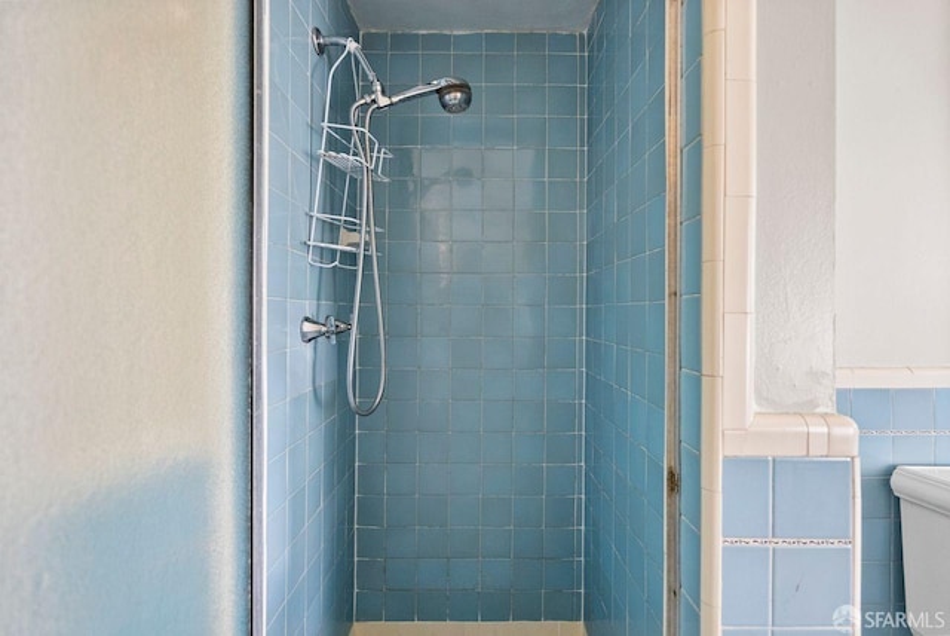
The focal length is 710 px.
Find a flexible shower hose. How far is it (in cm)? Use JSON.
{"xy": [376, 277], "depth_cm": 182.8}
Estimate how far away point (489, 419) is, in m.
2.125
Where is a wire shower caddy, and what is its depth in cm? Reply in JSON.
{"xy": [352, 162], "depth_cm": 173.3}
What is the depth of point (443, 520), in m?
2.121
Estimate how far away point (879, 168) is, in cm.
159.2
